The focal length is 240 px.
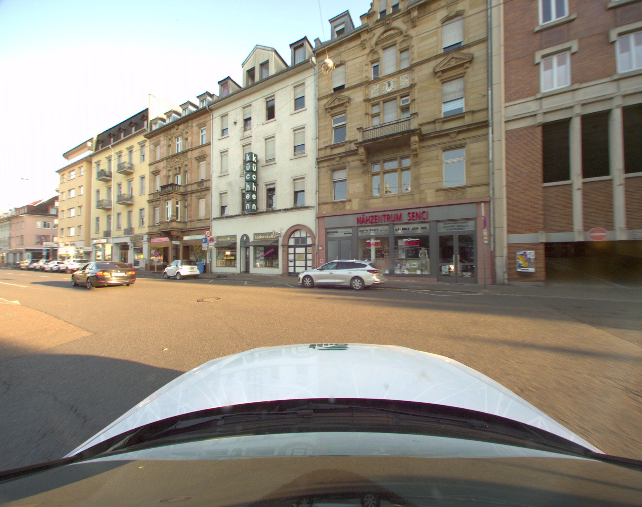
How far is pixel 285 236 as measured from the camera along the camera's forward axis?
1889 centimetres

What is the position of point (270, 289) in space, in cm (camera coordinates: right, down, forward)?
(-265, 178, 1151)

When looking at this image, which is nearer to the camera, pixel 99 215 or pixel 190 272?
pixel 190 272

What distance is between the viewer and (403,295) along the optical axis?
937cm

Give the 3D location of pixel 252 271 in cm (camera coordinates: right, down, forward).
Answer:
(-620, 164, 2049)

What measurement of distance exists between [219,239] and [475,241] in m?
20.5

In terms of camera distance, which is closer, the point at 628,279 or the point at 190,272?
the point at 628,279

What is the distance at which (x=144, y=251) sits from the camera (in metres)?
28.8

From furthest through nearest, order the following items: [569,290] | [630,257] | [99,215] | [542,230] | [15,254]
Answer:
1. [15,254]
2. [99,215]
3. [630,257]
4. [542,230]
5. [569,290]

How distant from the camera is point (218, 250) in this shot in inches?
887

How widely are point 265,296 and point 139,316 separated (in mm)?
3940

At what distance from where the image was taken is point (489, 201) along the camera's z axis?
41.8ft

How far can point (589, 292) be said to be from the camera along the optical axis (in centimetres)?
983

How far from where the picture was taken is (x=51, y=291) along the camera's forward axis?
11875mm

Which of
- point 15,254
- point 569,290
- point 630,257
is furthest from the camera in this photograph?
point 15,254

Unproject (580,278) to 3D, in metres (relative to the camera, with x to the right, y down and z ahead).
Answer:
(13.43, 1.37, 12.64)

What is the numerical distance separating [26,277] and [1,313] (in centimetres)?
2350

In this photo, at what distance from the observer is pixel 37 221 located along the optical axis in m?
52.4

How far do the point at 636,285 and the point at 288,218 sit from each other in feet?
62.5

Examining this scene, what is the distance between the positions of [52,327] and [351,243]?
13700 mm

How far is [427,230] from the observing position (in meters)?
14.3

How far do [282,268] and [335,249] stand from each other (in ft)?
15.5

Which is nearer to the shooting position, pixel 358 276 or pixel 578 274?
pixel 358 276
